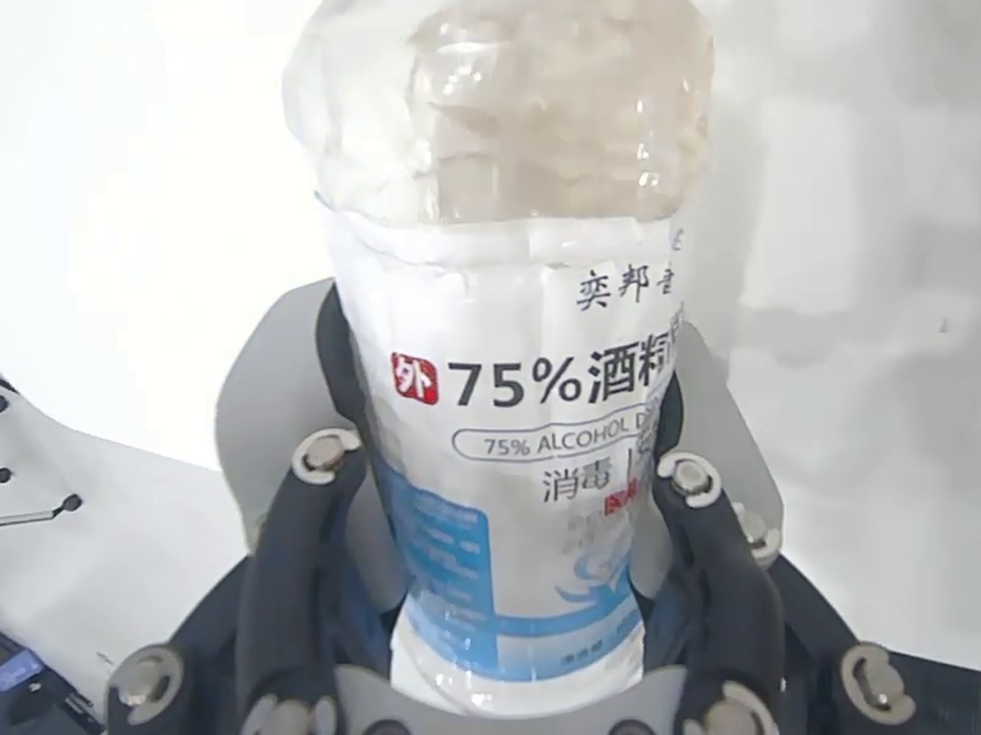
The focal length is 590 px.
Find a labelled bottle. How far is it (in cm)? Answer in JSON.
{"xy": [497, 94], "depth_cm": 6.6}
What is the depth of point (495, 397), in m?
0.083
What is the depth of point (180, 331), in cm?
21.5
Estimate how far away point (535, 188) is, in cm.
6.9
